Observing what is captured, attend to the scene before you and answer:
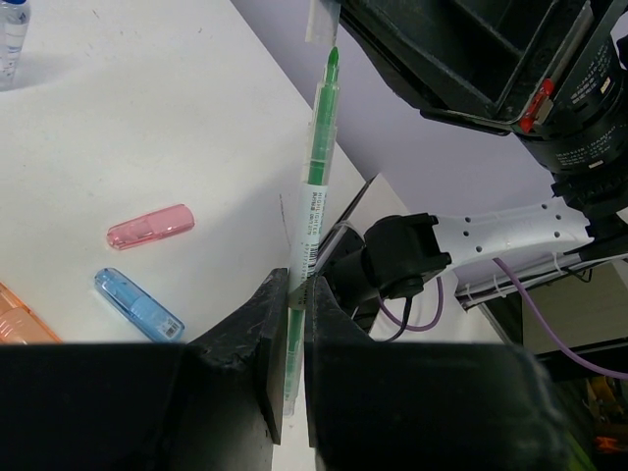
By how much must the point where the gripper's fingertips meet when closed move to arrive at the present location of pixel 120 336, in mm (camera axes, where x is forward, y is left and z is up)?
(156, 149, -61)

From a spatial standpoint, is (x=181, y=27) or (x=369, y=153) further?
(x=369, y=153)

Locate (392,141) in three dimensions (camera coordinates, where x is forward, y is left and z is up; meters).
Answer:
(0.679, -0.139, 0.171)

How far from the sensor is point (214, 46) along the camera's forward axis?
1.784 ft

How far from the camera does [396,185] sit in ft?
2.363

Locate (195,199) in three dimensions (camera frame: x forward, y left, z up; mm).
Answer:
(411, 127, 42)

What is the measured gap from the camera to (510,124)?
0.473ft

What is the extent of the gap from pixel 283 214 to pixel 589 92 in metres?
0.362

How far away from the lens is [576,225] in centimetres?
43.5

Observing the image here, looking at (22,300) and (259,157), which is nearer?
(22,300)

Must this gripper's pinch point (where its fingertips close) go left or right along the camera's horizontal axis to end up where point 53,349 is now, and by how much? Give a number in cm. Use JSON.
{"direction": "left", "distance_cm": 1.7}

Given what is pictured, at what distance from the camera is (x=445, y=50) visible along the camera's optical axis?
0.459 feet

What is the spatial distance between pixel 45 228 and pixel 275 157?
301 millimetres

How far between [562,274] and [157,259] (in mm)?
638

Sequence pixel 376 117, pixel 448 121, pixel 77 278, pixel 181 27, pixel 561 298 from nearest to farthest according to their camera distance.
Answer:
pixel 448 121 → pixel 77 278 → pixel 181 27 → pixel 376 117 → pixel 561 298

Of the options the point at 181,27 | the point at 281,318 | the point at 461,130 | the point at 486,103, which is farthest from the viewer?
the point at 461,130

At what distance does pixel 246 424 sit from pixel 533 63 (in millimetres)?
155

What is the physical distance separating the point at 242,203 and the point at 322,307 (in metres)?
0.368

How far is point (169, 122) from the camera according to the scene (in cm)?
43.0

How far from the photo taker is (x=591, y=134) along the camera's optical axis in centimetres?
20.4

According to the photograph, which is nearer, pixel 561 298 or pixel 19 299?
pixel 19 299

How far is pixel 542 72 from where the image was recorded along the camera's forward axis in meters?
0.140

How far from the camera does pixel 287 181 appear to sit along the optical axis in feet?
1.744

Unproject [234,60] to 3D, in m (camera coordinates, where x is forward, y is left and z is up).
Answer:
(0.561, 0.117, 0.261)

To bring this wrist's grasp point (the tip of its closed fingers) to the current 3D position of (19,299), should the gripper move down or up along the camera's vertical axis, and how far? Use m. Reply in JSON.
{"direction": "down", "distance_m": 0.026}

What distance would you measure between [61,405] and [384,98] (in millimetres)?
678

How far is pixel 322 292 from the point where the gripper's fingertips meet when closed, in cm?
3.2
